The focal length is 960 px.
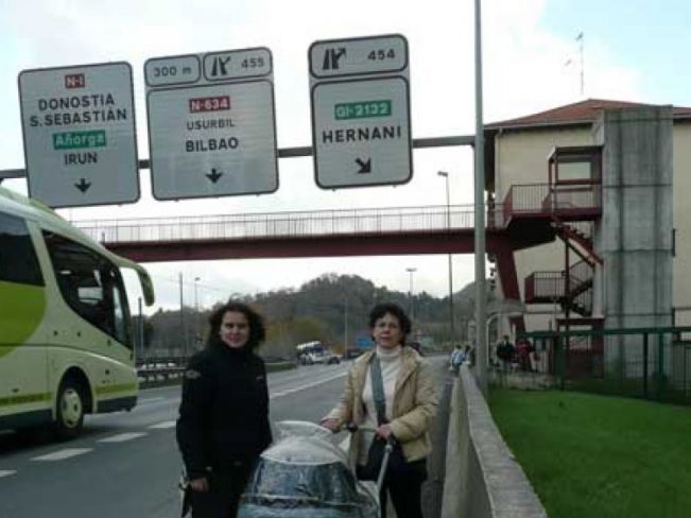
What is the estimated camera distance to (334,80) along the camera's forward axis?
15.9 m

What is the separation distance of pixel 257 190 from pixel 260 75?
196 cm

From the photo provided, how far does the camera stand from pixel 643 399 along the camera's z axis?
2391cm

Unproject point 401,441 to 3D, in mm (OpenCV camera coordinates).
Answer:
(307, 993, 5218)

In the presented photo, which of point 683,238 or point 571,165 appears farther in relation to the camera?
point 683,238

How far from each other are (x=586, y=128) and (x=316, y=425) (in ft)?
183

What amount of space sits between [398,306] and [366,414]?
66cm

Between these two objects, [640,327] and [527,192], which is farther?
[527,192]

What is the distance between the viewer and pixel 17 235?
1361cm

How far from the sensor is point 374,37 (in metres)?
15.5

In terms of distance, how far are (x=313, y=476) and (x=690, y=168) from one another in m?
56.3

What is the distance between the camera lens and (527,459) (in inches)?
369

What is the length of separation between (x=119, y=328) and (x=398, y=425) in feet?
41.6

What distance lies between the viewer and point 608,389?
84.0 feet

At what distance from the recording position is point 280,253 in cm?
4585

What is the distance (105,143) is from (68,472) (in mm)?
7270

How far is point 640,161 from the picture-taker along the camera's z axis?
29.1 meters

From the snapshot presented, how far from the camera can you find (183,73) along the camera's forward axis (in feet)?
55.0

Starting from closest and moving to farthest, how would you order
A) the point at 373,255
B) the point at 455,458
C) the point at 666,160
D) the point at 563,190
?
the point at 455,458
the point at 666,160
the point at 563,190
the point at 373,255

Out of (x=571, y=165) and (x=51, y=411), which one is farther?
(x=571, y=165)

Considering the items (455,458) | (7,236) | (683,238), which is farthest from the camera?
(683,238)

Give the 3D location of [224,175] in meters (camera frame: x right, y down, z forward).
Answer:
(-2.09, -1.44, 16.50)

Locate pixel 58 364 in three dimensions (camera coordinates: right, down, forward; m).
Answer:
(-4.39, 1.62, 14.65)
